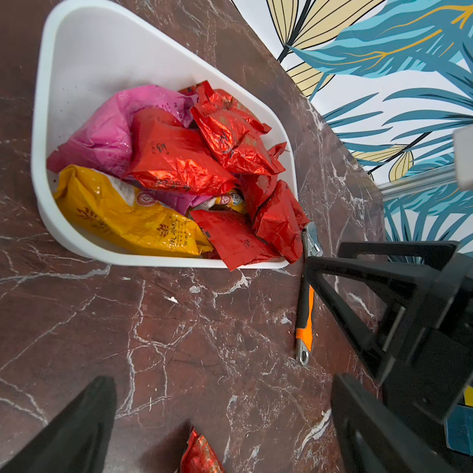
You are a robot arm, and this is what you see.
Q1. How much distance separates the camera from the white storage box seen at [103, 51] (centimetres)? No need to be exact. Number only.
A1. 19

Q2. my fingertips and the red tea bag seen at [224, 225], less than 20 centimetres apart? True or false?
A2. true

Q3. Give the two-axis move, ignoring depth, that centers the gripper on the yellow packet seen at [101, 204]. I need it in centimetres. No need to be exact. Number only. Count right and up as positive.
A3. -7, 3

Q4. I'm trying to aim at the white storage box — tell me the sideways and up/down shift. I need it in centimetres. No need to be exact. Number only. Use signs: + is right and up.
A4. -9, 11

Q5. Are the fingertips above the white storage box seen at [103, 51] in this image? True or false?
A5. false

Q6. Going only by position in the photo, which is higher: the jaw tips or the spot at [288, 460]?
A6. the jaw tips

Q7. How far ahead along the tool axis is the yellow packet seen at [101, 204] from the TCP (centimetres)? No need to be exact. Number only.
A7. 8

